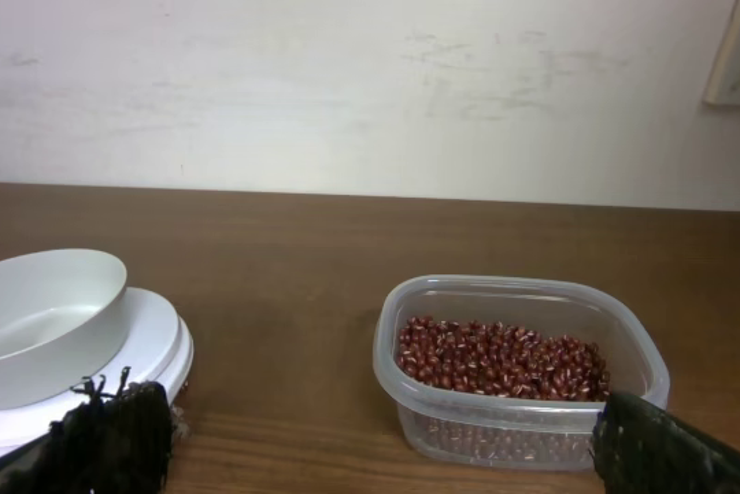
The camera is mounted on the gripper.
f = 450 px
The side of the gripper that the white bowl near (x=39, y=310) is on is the left.
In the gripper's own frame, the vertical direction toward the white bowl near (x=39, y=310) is down.
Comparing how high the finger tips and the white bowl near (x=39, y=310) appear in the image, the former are lower.
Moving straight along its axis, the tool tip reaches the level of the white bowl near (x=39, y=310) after 201 millimeters.
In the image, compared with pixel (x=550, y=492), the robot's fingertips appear higher.
